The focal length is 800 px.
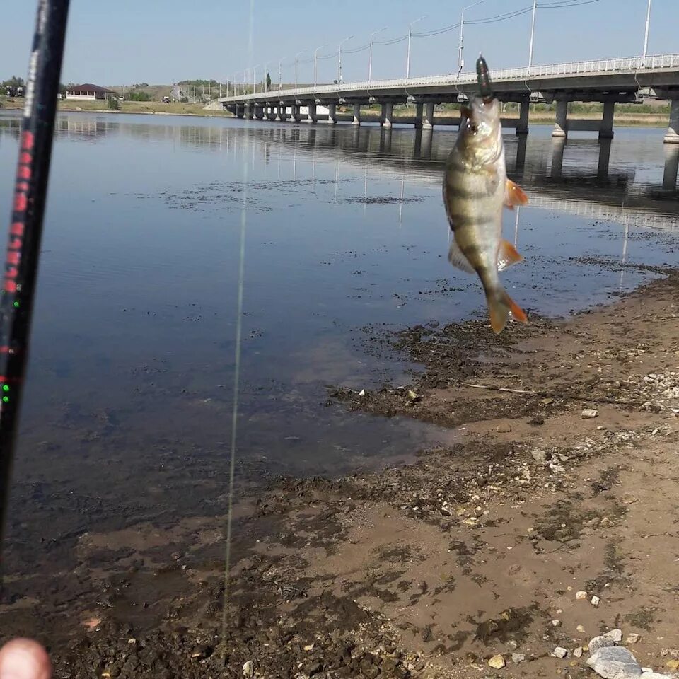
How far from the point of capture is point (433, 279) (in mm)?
22422

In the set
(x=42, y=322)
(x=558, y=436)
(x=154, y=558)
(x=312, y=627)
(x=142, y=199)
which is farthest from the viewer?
(x=142, y=199)

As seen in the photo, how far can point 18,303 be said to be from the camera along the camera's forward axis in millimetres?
1439

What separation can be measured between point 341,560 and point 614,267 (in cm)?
1901

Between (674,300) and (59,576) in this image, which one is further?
(674,300)

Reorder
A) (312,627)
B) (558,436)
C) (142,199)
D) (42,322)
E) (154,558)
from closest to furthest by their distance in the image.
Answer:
(312,627) < (154,558) < (558,436) < (42,322) < (142,199)

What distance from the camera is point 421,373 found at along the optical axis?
1436 centimetres

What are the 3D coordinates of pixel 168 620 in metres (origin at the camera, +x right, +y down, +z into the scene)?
(-1.56, 2.57, 7.32)

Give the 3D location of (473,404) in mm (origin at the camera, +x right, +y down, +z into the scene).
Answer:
(2130, 1028, 12719)

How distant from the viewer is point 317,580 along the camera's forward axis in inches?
311

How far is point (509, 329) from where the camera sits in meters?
16.8

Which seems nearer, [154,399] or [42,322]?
[154,399]

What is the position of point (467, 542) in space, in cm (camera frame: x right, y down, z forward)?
(132, 210, 827)

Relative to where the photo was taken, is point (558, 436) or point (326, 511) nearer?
point (326, 511)

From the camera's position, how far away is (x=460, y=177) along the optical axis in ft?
7.99

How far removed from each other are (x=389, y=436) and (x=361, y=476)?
144 cm

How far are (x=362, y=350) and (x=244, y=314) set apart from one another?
383cm

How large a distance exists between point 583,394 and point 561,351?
2769mm

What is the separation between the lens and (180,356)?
1512 cm

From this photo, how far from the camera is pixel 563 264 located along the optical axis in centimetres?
2497

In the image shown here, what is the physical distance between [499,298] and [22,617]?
6.54 meters

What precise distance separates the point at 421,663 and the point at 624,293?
16.4 meters

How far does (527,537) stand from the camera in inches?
324
